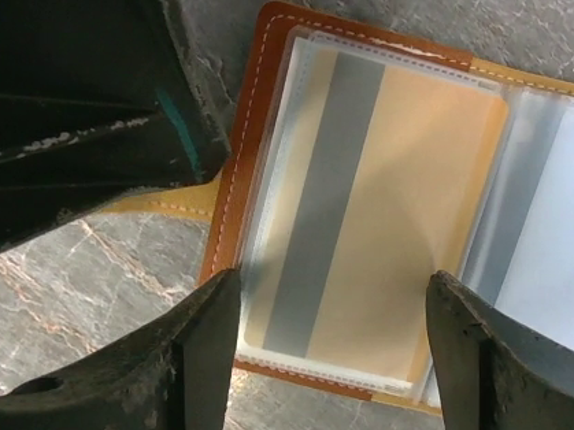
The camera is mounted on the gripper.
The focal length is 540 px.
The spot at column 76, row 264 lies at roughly 16 cm from the camera.
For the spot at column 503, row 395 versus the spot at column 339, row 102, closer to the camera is the spot at column 503, row 395.
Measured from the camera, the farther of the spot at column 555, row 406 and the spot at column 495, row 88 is the spot at column 495, row 88.
